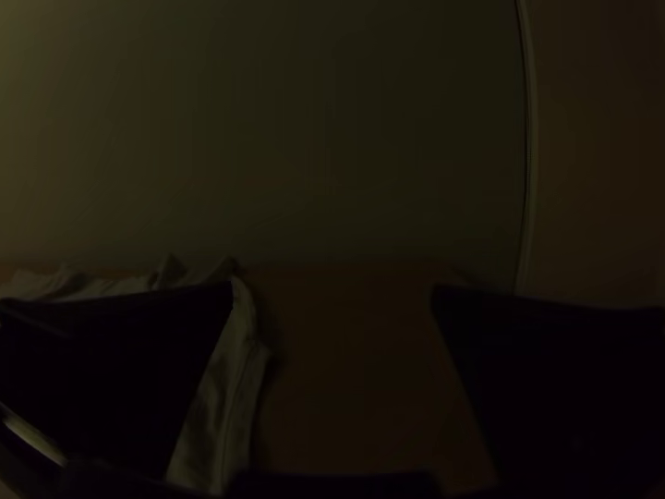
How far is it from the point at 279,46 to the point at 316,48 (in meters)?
0.068

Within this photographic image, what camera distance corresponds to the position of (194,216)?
55.6 centimetres

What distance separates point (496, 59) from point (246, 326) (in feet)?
2.307

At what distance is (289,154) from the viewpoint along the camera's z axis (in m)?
0.546

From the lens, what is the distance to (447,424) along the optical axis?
0.216 meters

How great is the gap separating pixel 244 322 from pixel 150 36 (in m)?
0.543

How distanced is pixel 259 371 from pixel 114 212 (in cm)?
48.0

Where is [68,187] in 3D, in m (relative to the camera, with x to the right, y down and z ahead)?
(-0.564, -0.111, 0.494)

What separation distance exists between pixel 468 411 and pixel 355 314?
0.202 metres

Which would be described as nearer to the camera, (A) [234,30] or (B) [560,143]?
(A) [234,30]

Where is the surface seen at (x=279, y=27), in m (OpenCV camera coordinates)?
(-0.098, -0.397, 0.464)

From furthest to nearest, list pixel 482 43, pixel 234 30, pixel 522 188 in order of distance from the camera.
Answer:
1. pixel 522 188
2. pixel 482 43
3. pixel 234 30

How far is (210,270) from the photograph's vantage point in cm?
54.5

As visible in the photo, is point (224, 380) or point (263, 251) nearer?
point (224, 380)

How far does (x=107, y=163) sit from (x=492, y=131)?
0.804m

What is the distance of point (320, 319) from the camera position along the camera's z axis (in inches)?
15.40

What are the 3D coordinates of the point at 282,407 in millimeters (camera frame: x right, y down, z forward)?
(-43, 138, 248)

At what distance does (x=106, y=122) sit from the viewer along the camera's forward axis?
0.468m

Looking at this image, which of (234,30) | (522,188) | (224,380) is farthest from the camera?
(522,188)

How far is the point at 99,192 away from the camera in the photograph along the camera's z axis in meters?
0.511

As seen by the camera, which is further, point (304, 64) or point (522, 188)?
point (522, 188)

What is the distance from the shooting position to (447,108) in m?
0.558

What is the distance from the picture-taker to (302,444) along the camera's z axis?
209 mm
